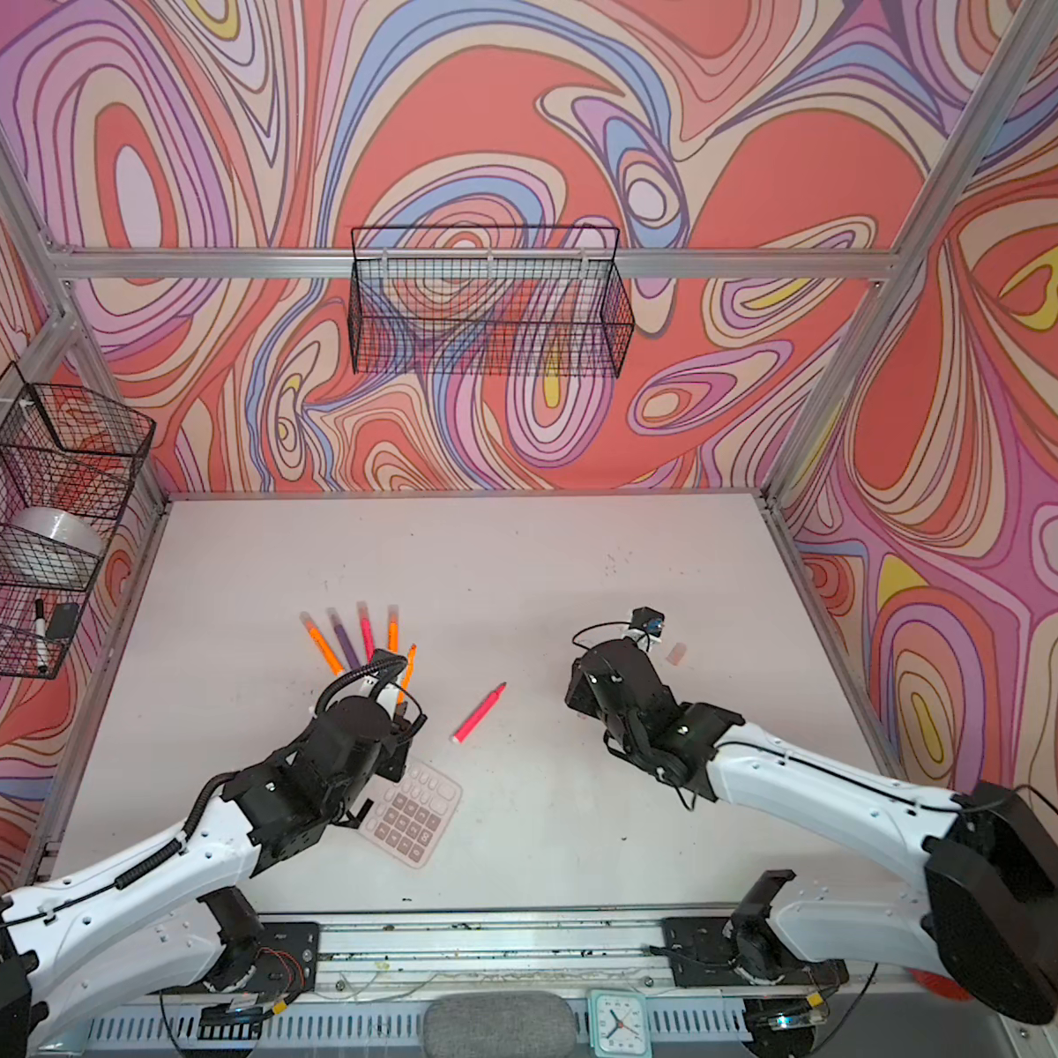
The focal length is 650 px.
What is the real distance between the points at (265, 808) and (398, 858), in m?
0.303
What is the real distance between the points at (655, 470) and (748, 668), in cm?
43.2
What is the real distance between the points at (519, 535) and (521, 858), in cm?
55.6
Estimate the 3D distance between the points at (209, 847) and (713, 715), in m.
0.472
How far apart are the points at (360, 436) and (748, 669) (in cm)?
76.2
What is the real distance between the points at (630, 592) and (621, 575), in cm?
3.9
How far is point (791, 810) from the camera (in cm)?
53.7
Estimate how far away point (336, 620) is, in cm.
104.9
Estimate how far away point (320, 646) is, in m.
1.010
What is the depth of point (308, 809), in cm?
59.0
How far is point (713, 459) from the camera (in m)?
1.247
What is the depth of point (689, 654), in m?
1.018
